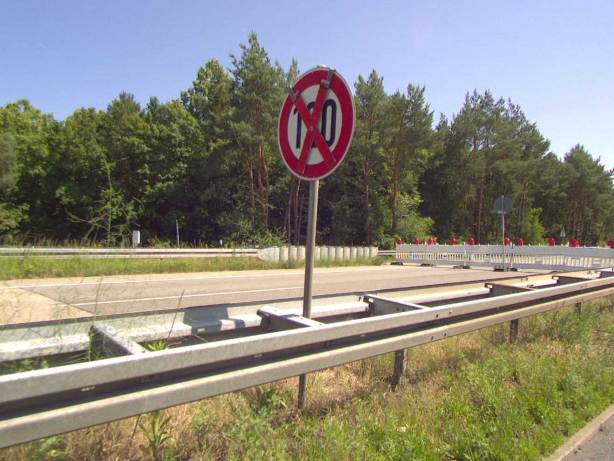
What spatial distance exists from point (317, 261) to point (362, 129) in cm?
1772

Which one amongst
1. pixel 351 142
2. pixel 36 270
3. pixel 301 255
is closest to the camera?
pixel 351 142

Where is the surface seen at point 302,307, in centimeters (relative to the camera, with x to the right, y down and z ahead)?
(-8, 123, 766)

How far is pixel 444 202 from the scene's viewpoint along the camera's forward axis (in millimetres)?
49678

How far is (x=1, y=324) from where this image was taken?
18.2 feet

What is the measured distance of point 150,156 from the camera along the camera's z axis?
36.8 meters

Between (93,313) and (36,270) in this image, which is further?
(36,270)

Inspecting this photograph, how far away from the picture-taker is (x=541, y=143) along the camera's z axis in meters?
55.4

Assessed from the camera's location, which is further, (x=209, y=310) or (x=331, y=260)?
(x=331, y=260)

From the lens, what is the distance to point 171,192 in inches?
1432

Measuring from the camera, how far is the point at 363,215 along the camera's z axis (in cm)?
3970

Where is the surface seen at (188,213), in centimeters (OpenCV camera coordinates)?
(-1005, -142, 3834)

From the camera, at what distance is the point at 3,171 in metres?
32.1

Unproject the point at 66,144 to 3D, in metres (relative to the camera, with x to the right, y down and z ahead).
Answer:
(-20.19, -6.92, 37.62)

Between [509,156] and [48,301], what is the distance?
2170 inches

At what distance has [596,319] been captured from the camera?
23.0 feet

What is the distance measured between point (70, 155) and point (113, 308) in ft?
119

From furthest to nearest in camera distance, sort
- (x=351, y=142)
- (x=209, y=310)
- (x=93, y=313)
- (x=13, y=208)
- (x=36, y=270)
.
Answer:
(x=13, y=208) → (x=36, y=270) → (x=209, y=310) → (x=93, y=313) → (x=351, y=142)

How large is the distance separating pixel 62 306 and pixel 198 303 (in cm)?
216

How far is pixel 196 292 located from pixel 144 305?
1.99 meters

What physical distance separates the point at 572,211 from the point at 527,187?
2009cm

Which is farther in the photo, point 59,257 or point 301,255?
point 301,255

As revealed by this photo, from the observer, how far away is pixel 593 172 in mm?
69950
